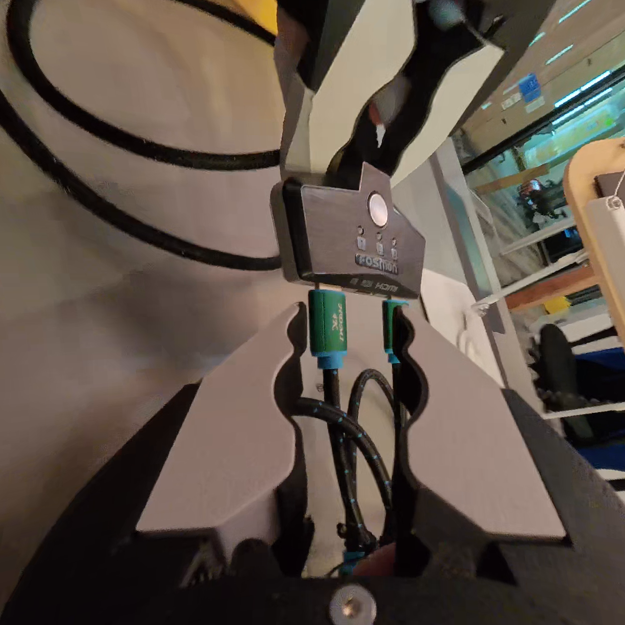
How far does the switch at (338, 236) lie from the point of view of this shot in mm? Roughly 159mm.
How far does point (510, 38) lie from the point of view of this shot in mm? Roughly 158mm.
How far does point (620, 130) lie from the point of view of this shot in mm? Roughly 4672mm.
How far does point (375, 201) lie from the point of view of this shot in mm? Roughly 178mm.
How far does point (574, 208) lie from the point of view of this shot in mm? Roughly 333mm.
